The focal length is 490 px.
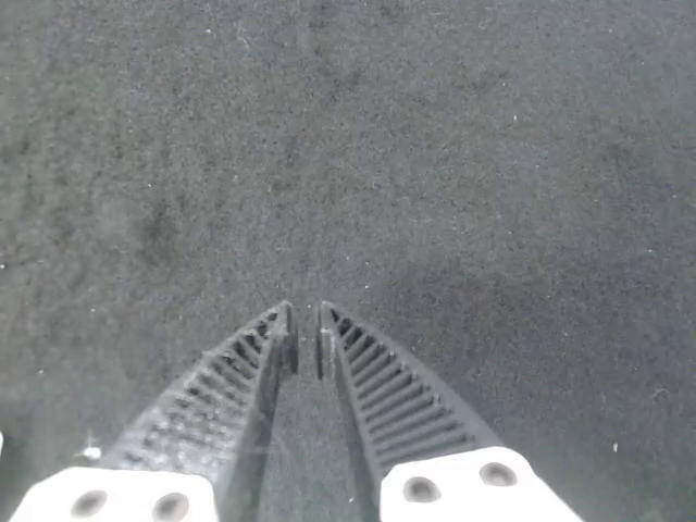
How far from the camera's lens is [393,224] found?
17.5cm

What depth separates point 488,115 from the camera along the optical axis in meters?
0.18

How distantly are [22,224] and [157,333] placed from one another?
0.217 ft

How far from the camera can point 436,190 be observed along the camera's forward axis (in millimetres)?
177

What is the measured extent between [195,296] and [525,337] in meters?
0.11

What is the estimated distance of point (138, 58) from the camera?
195mm

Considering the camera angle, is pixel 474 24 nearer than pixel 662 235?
No

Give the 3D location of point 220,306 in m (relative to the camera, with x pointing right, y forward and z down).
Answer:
(-0.042, 0.171, 0.018)

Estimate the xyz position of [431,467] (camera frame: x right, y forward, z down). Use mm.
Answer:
(14, 79, 34)

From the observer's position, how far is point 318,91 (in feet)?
0.62

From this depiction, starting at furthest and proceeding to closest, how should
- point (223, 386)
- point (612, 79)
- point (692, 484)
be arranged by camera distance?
point (612, 79), point (692, 484), point (223, 386)

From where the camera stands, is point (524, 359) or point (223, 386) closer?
point (223, 386)

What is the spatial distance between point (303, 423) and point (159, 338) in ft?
0.19

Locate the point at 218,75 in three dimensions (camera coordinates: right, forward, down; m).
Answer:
(-0.048, 0.192, -0.069)

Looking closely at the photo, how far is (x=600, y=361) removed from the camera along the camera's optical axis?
6.34 inches

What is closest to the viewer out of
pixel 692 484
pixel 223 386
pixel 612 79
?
pixel 223 386

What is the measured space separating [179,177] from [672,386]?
182 mm

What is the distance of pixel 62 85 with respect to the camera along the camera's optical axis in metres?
0.19

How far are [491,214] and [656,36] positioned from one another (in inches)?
3.84

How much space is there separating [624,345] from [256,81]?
0.16 meters

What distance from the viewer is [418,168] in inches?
7.07

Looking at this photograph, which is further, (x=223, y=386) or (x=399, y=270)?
(x=399, y=270)

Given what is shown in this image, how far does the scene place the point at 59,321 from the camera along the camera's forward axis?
0.17 meters
